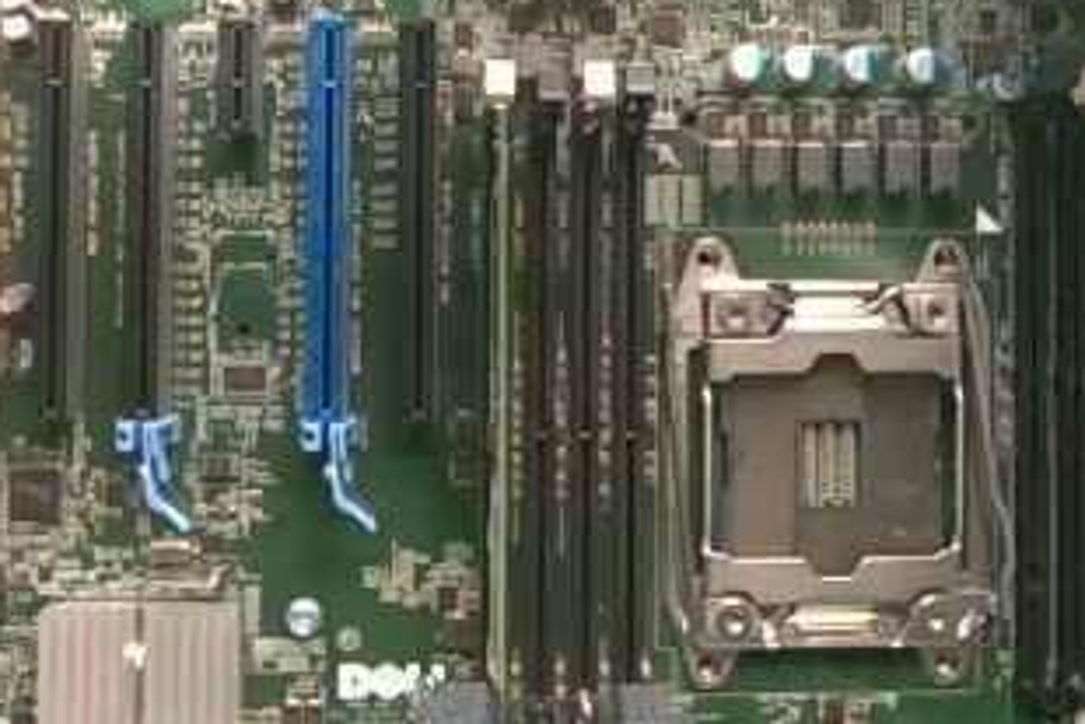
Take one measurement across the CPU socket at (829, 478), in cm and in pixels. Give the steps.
Physical span ≈ 8.5 cm
Edges: (826, 283), (832, 650)
Span in pixels = √((832 − 826)² + (650 − 283)²) = 367 px
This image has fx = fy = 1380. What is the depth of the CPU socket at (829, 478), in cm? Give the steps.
Distance from the camera = focal length × physical span ÷ span in pixels = 1380 × 8.5 ÷ 367 = 32.0 cm
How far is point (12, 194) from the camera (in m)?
0.32
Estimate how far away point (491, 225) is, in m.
0.32
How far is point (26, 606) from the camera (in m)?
0.32
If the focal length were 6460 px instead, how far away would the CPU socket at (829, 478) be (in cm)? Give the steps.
Distance from the camera = focal length × physical span ÷ span in pixels = 6460 × 8.5 ÷ 367 = 149.6 cm
